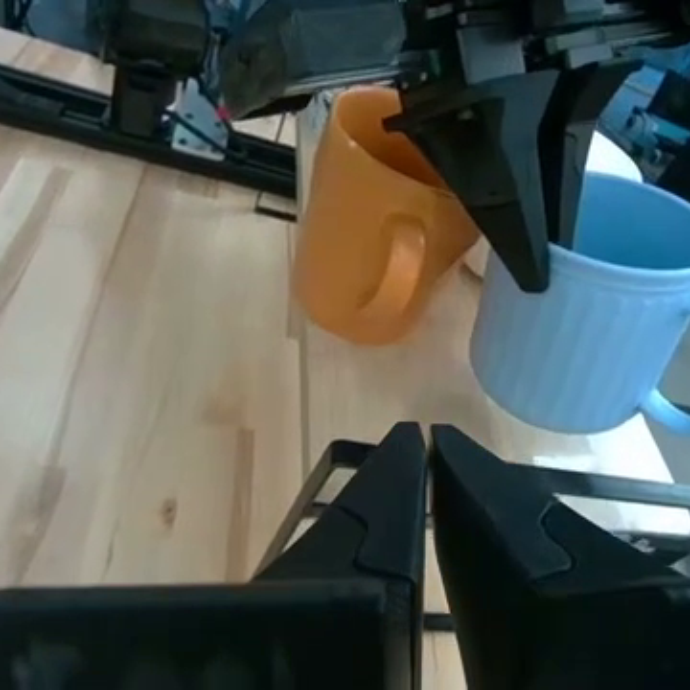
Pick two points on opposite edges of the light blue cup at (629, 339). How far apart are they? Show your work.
True size ~ 9.9 cm
Endpoints: (610, 429), (661, 191)
Size in the image = sqrt((661 - 610)**2 + (429 - 191)**2) = 243 px
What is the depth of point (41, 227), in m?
0.492
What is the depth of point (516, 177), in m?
0.198
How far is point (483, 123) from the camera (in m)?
0.192
